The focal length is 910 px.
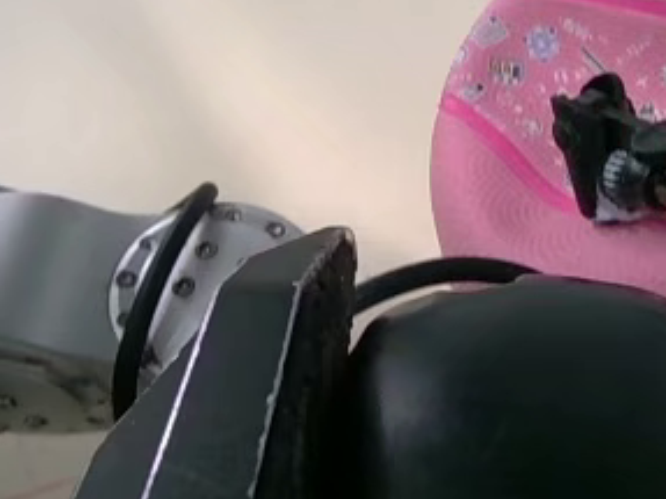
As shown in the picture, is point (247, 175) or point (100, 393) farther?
point (247, 175)

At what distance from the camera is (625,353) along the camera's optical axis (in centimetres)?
7.5

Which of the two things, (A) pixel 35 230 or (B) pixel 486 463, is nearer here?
(B) pixel 486 463

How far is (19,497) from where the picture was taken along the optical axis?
298 mm

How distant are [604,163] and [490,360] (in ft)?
0.46

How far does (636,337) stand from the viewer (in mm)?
76

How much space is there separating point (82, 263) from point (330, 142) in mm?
205

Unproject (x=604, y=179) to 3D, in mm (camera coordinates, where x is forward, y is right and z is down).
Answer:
(204, 62, -16)

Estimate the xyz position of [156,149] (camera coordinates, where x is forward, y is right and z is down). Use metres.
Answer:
(0.455, -0.087, -0.049)

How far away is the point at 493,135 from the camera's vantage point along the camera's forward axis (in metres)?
0.25

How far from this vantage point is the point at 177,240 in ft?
0.81

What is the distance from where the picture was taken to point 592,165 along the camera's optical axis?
205mm

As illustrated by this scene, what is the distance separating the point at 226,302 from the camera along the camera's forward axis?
7.6 centimetres

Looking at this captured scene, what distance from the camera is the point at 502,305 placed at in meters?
0.08

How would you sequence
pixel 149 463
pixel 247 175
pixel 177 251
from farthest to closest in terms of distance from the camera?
pixel 247 175 → pixel 177 251 → pixel 149 463

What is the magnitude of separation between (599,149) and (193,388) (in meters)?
0.16

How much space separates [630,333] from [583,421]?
12 mm

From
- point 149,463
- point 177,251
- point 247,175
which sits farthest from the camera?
point 247,175

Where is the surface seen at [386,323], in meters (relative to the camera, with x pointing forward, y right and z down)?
(0.087, 0.005, 0.007)

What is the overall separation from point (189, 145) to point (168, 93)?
2.24 inches

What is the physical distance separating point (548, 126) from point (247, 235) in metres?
0.09

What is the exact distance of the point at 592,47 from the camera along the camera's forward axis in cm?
23.5
